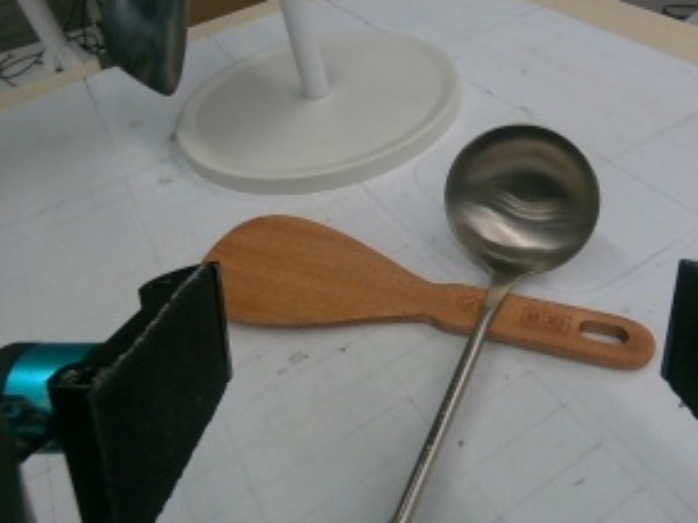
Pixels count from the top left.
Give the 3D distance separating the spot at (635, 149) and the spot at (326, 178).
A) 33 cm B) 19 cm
B)
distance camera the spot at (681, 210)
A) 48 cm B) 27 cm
B)
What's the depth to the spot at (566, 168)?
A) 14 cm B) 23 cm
B)
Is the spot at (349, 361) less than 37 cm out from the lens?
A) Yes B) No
A)
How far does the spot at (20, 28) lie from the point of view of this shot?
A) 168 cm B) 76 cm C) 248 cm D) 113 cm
C)
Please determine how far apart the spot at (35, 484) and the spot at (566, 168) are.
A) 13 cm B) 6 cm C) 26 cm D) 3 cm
C)
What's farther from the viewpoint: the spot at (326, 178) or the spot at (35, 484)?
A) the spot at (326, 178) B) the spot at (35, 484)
A)
